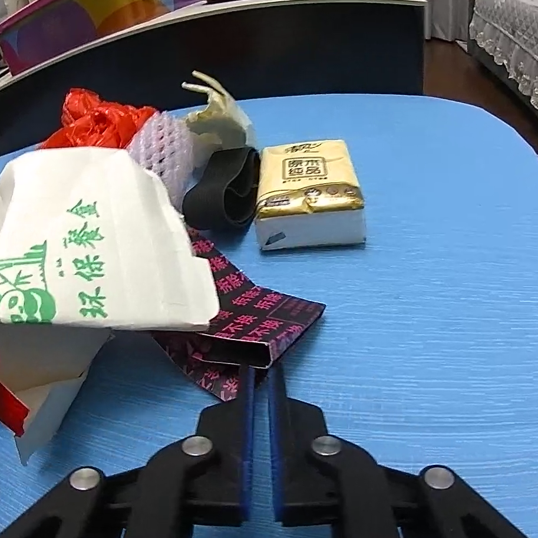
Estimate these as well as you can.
Question: What width must the gripper clear to close on the yellow tissue pack? Answer in mm.
Answer: around 51 millimetres

Question: Give me the range from the camera to the yellow tissue pack. Answer in mm.
Answer: around 164 millimetres

